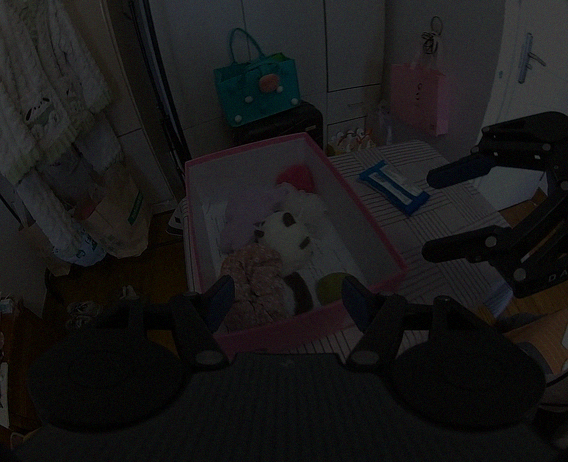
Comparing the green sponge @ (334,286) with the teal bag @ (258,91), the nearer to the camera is the green sponge.
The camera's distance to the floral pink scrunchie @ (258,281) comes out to 315 millimeters.
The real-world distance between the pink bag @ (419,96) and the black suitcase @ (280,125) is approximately 602 millimeters.
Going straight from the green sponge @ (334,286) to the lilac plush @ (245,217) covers 155 millimeters.
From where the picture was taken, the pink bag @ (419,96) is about 926 millimeters away.
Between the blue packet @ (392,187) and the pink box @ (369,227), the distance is 196 millimeters.
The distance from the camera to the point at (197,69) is 862 millimeters.
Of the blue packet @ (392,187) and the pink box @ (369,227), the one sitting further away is the blue packet.
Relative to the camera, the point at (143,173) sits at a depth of 1183 millimeters.
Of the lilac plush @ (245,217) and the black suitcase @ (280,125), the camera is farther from the black suitcase.
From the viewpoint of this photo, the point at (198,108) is 980 millimeters away.
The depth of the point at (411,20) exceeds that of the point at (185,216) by 358 millimeters.
